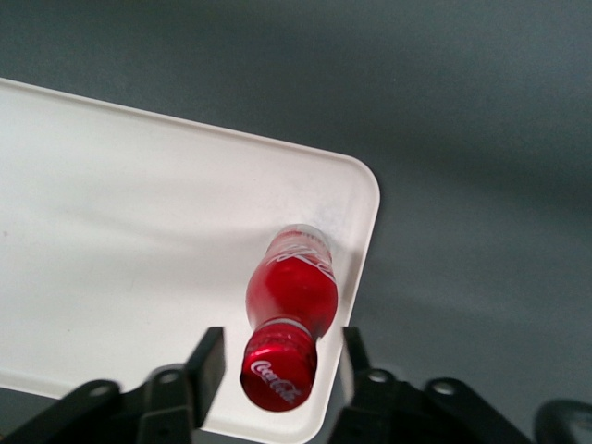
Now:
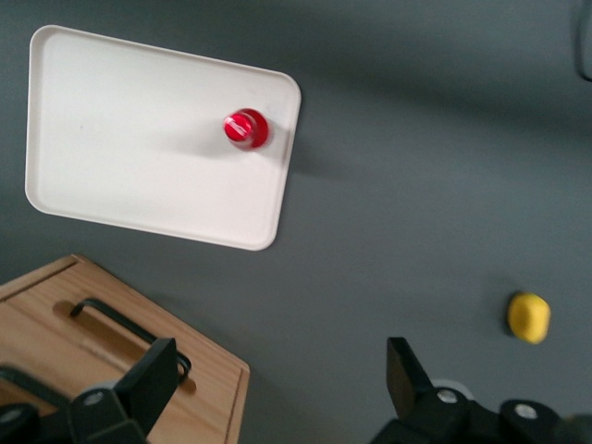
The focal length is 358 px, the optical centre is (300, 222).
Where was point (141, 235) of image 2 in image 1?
hidden
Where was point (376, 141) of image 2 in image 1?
[507, 270]
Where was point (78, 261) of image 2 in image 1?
out of view
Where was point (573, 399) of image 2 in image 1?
out of view
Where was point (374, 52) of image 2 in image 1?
[512, 120]
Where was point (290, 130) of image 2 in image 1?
[359, 252]
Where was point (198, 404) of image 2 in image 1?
out of view
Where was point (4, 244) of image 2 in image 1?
out of view
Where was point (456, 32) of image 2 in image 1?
out of view
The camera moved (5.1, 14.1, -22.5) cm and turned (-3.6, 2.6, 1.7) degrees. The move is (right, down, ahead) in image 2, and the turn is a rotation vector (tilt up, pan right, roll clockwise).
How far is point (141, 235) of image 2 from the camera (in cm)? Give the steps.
Same point in image 1: hidden, so can't triangulate
Estimated depth ≈ 55.9 cm
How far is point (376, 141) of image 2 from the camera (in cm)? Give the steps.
Same point in image 1: (507, 270)
Lens distortion: small
Without the rotation = (507, 270) rotated by (3.6, -2.6, -1.7) degrees = (486, 241)
Shift in x = 486 − 376 = 110 px
Pixels from centre = 486 − 300 = 186 px
Depth = (focal length × move right − pixels from centre × move ahead) ÷ shift = (358 × 5.1 − 186 × (-22.5)) ÷ 110 = (1825.8 − (-4185)) ÷ 110 = 6010.8 ÷ 110 = 54.6 cm
